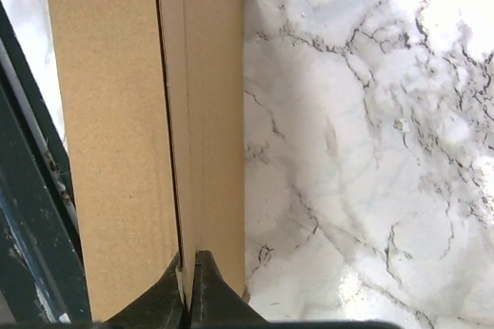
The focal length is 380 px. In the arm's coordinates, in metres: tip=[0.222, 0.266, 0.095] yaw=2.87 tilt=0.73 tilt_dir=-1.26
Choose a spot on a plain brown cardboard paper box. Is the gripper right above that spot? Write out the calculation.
Plain brown cardboard paper box: at (120, 106)
Going straight down, the gripper lands at: (223, 236)
Error right in the image ~ -0.023 m
Error up in the image ~ 0.058 m
Image right, in the arm's axes = (cos(yaw), sin(yaw)) = (cos(2.87), sin(2.87)) = (-0.963, 0.268)
Image up, in the arm's axes = (-sin(yaw), cos(yaw)) = (-0.268, -0.963)
Move = error right * image right + error up * image up = -0.023 * (-0.963, 0.268) + 0.058 * (-0.268, -0.963) = (0.007, -0.062) m
Target = tip + move = (0.222, 0.266) + (0.007, -0.062) = (0.229, 0.204) m
Distance to move = sqrt(0.007**2 + (-0.062)**2) = 0.062 m
Lined up (within 0.02 m)? 0.062 >= 0.02, so no
